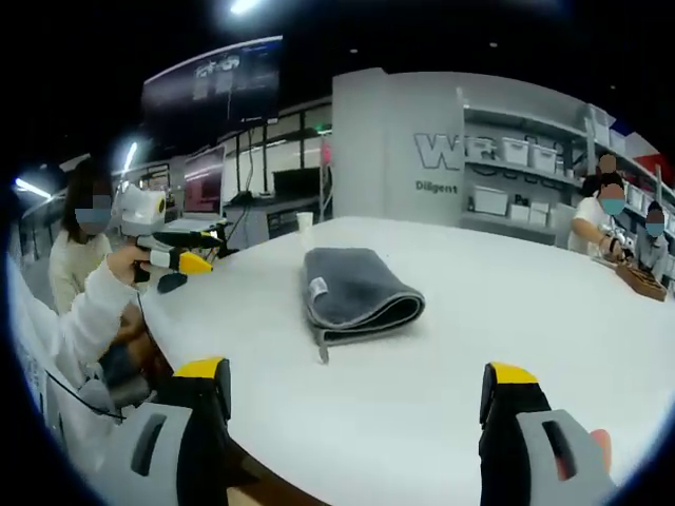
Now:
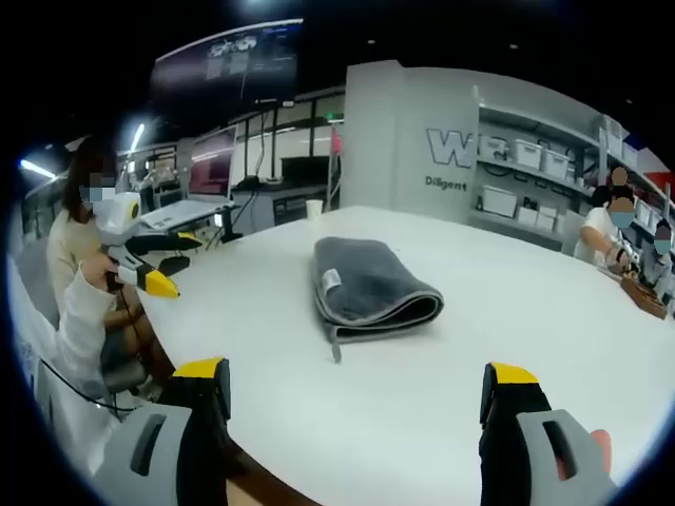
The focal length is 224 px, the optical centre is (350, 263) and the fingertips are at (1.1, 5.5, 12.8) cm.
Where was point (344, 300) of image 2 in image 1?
[330, 306]
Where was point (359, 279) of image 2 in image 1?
[344, 286]
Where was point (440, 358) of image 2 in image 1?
[424, 355]
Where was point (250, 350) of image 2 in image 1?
[247, 355]
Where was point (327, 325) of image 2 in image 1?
[315, 329]
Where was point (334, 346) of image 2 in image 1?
[322, 349]
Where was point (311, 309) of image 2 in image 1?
[301, 316]
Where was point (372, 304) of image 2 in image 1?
[357, 307]
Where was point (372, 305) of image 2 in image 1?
[357, 308]
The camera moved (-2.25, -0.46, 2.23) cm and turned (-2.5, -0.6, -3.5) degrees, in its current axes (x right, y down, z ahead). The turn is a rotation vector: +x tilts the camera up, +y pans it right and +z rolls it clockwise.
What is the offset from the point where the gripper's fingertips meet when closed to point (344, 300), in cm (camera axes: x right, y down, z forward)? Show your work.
In image 1: (330, 306)
Lens distortion: small
With the camera's turn undone = (330, 306) rotated by (2.5, 0.6, 3.5) degrees = (330, 295)
Shift in x = 330 − 344 = -14 px
Pixels from centre = 330 − 350 = -20 px
Depth = (focal length × move right − pixels from centre × move ahead) / shift = (224 × (-2.25) − (-20) × 2.23) / (-14) = (-504 − (-44.6)) / (-14) = -459.4 / (-14) = 32.8 cm
Right of the camera ≈ -0.9 cm
Down from the camera ≈ 5.6 cm
Offset = (right, down, depth) − fingertips = (-0.9, 5.6, 32.8) − (1.1, 5.5, 12.8) = (-2.0, 0.1, 20.0) cm
Would the fingertips close on that exact spot? no
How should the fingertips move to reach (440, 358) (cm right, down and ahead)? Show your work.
In image 1: (424, 355)
Lens distortion: too large to triangulate
Depth by eye ≈ 26.8 cm
Right of the camera ≈ 12.3 cm
Down from the camera ≈ 13.1 cm
Offset = (right, down, depth) − fingertips = (12.3, 13.1, 26.8) − (1.1, 5.5, 12.8) = (11.2, 7.6, 14.0) cm
Would the fingertips close on that exact spot? no
